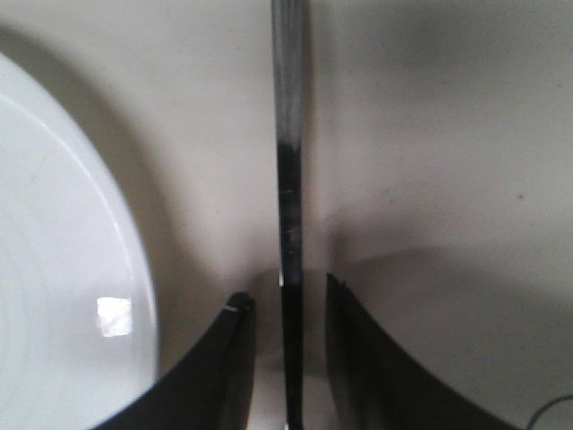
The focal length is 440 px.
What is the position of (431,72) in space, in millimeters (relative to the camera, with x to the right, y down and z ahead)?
(41, -37, 124)

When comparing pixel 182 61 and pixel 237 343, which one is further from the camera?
pixel 182 61

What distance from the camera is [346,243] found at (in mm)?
128

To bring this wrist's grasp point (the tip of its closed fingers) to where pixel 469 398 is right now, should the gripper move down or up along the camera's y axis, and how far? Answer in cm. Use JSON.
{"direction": "down", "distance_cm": 2.3}

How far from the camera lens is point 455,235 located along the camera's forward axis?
4.92 inches

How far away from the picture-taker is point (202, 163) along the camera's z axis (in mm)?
130

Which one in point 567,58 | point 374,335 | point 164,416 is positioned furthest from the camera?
point 567,58

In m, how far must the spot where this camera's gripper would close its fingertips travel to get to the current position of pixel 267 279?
0.018

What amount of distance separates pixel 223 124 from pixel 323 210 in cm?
3.8

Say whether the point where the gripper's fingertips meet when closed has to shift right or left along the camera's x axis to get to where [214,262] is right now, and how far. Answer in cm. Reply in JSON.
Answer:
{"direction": "left", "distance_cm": 2.4}

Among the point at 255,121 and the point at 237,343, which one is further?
the point at 255,121

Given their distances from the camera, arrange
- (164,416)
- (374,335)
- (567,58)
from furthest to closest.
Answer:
(567,58) → (374,335) → (164,416)

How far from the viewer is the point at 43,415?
0.133 meters

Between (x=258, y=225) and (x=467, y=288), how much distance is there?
0.062m

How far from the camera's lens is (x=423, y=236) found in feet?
0.413

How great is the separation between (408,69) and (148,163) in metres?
0.080

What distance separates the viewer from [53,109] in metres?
0.120

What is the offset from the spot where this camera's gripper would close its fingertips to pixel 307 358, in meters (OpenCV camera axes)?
(0.004, 0.013, 0.013)

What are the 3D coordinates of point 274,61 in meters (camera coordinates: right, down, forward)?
(-0.003, -0.041, 0.126)

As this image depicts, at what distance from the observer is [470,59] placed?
4.85 inches

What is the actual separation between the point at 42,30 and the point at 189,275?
8.4 cm

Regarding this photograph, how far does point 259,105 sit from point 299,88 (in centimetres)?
1.3

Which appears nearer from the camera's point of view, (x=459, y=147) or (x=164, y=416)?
(x=164, y=416)

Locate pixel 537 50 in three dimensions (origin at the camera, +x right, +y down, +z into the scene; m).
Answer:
(0.069, -0.042, 0.121)

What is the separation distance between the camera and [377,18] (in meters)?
0.125

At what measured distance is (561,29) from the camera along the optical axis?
0.396 ft

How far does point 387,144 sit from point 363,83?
19 millimetres
